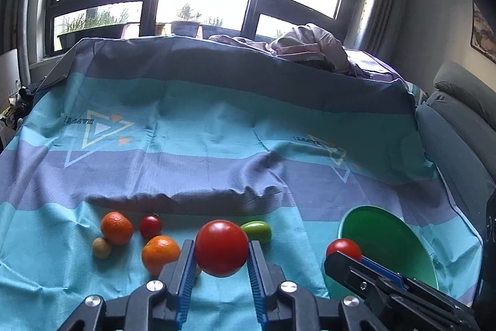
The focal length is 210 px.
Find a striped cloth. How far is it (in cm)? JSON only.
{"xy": [53, 278], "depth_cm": 16.2}
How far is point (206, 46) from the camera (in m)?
0.48
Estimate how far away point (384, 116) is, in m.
0.51
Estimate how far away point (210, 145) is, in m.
0.43
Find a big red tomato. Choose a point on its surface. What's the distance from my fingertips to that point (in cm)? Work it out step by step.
Where the fingertips would meet: pixel (223, 249), depth ≈ 13.1 cm
Big red tomato: pixel (222, 253), depth ≈ 10.3 cm
Forward = object depth − fingertip depth = 10.3 − 13.1 = -2.8 cm
Right of the fingertips ≈ -0.1 cm
Down from the fingertips ≈ -0.5 cm
Distance = √(forward² + right² + down²) = √((-2.8)² + (-0.1)² + (-0.5)²) = 2.8 cm
